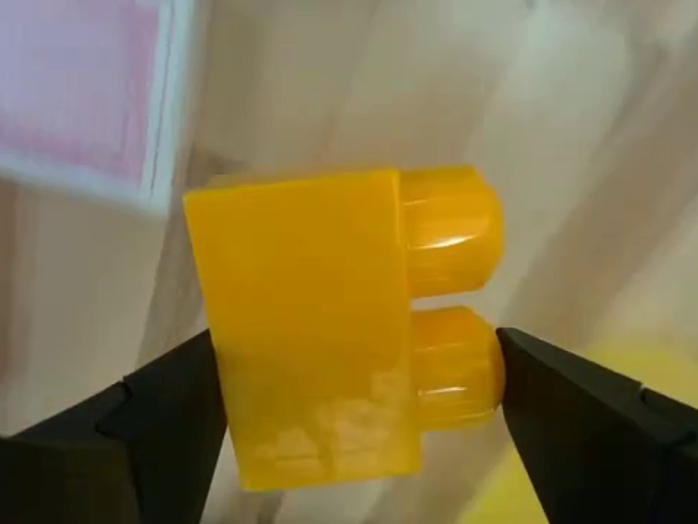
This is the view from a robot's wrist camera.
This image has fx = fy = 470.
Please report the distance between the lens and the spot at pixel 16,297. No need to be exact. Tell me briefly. Depth: 18 centimetres.
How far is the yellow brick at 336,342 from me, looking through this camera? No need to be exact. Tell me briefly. I'd say 9 centimetres.
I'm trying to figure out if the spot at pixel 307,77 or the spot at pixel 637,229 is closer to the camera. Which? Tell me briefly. Pretty sure it's the spot at pixel 307,77.
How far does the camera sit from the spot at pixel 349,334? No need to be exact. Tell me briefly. It's about 9 centimetres away.
